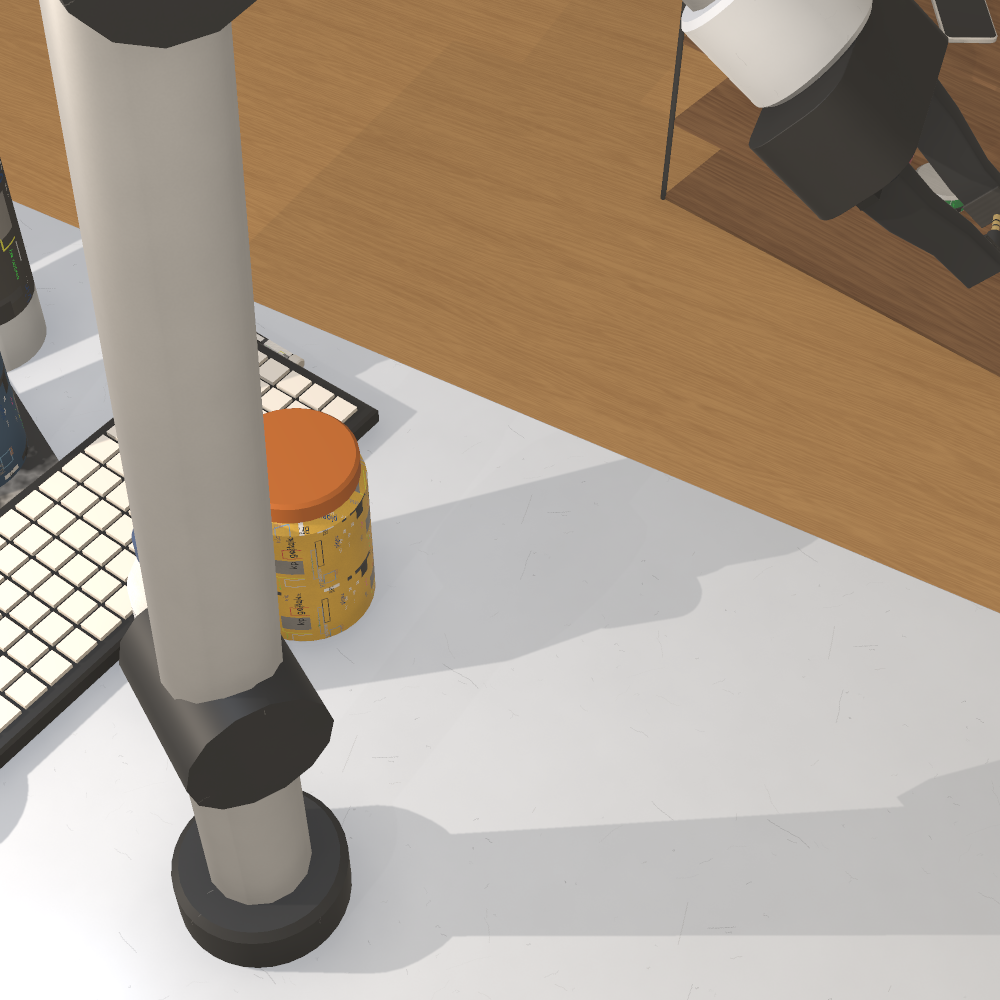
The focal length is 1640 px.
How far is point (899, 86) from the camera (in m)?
0.72
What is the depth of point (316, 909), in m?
0.80
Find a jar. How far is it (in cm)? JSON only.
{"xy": [318, 523], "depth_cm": 86.6}
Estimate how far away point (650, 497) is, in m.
1.02
